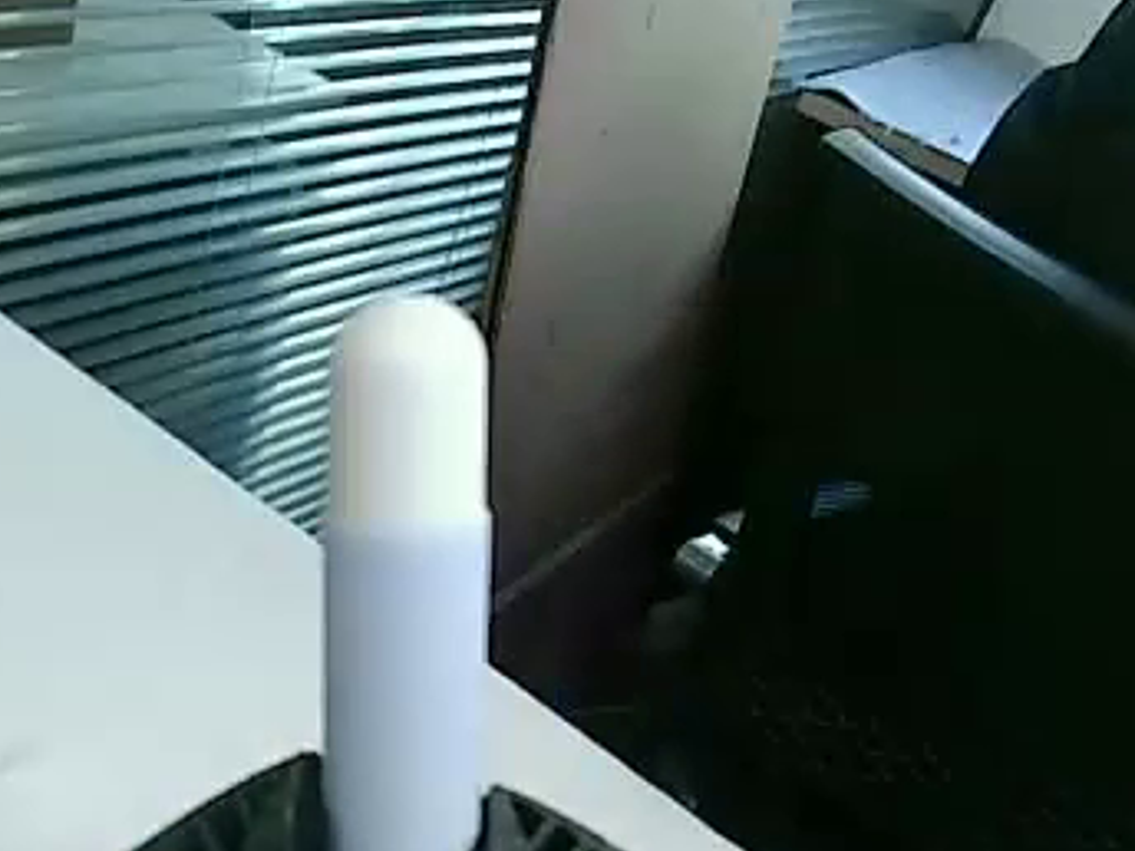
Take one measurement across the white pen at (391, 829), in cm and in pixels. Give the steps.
True size: about 1.2 cm
Edge pixels: (331, 829), (476, 829)
Size in pixels = 476 - 331 = 145 px
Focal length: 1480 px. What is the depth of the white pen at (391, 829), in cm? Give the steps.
Depth = focal length * true size / size in pixels = 1480 * 1.2 / 145 = 12.2 cm
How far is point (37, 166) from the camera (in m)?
0.860
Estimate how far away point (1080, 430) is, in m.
0.668
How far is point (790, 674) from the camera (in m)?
0.842
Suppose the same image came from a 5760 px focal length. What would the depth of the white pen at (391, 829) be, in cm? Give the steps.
Depth = focal length * true size / size in pixels = 5760 * 1.2 / 145 = 47.7 cm
